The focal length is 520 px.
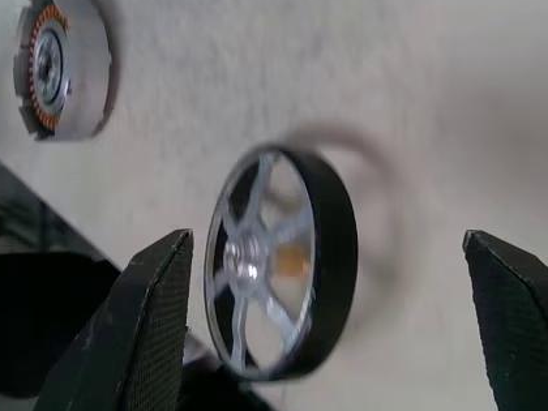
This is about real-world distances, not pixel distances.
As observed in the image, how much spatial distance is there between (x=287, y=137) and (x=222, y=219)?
0.040 metres

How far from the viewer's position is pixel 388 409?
0.542 feet

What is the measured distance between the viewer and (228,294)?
0.186 m

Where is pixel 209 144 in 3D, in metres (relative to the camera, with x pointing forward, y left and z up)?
(0.232, 0.029, 0.028)

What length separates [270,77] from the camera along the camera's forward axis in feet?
0.663

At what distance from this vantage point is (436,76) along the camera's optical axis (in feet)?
0.491

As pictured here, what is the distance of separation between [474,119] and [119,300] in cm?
10.8

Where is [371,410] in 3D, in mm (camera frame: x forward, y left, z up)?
(171, -32, -66)

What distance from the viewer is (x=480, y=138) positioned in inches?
5.55

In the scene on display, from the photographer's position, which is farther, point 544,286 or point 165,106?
point 165,106

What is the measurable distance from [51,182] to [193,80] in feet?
0.545

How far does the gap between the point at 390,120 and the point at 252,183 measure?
54mm

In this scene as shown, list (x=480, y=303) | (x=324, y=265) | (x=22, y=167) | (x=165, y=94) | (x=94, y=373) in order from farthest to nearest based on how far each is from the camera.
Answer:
(x=22, y=167)
(x=165, y=94)
(x=324, y=265)
(x=480, y=303)
(x=94, y=373)

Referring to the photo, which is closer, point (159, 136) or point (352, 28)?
point (352, 28)

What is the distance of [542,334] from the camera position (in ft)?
0.251

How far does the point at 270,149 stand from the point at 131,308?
10.6 cm

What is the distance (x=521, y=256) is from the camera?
0.297ft

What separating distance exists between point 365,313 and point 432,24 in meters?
0.092

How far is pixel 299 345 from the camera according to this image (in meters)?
0.146

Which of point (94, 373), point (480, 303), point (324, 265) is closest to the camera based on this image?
point (94, 373)

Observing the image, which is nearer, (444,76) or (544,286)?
(544,286)

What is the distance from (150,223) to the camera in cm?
27.0

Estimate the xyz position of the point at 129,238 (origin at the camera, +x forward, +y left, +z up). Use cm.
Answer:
(28.4, 7.8, -1.7)
